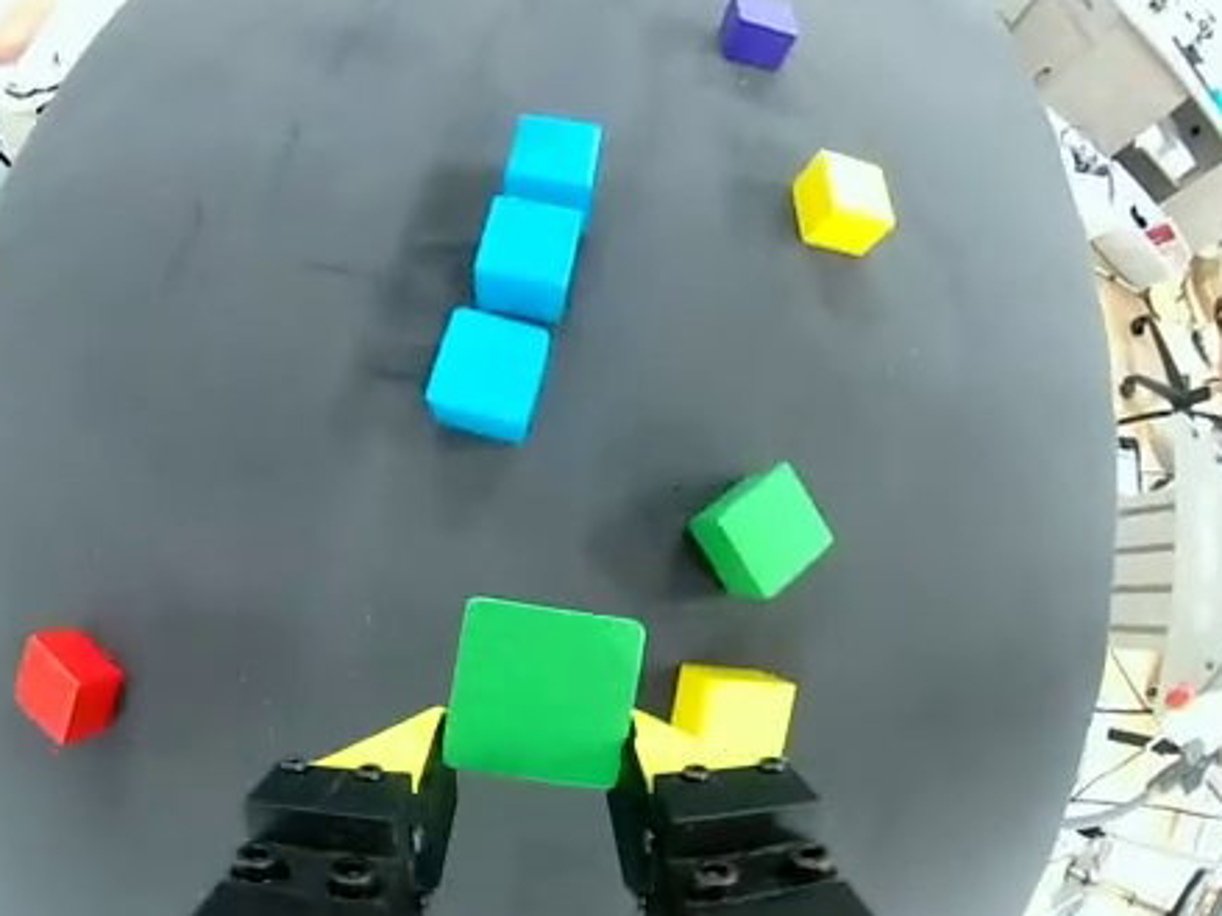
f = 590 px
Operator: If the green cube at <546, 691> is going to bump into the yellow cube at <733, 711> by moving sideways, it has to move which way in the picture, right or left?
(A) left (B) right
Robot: B
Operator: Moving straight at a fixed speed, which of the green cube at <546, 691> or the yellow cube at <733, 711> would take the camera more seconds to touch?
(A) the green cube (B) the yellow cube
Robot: B
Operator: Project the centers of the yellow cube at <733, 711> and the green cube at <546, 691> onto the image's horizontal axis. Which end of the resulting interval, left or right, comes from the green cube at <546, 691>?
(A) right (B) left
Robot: B
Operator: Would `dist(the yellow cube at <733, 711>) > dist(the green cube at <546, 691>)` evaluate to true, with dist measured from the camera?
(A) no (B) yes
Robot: B
